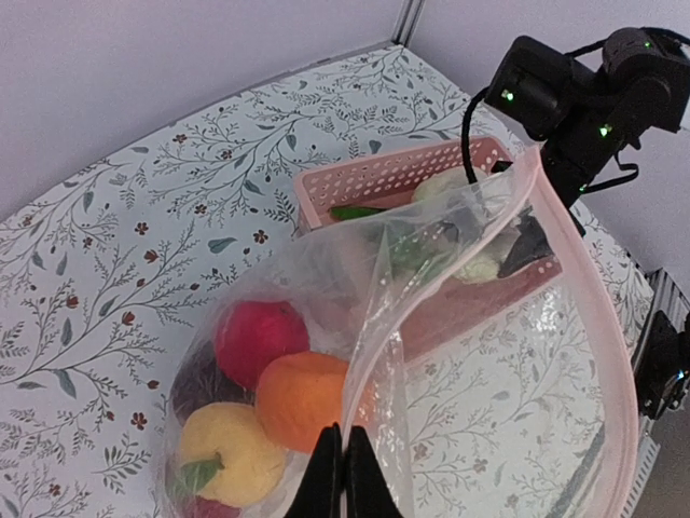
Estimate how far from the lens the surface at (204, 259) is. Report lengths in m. 0.381 m.
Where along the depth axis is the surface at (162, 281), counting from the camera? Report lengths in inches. 14.2 in.
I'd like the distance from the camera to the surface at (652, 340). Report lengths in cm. 44.2 cm.
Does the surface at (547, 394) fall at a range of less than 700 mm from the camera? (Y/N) Y.
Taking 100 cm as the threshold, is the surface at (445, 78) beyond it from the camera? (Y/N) N.
